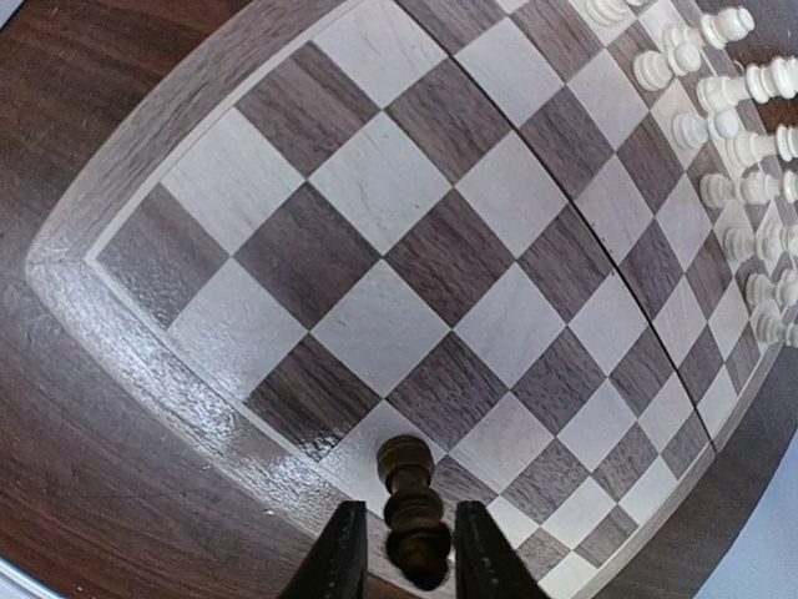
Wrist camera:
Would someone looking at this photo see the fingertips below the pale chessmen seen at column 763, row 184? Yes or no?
Yes
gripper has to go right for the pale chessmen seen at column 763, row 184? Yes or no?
Yes
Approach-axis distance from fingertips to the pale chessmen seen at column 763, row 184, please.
4 inches
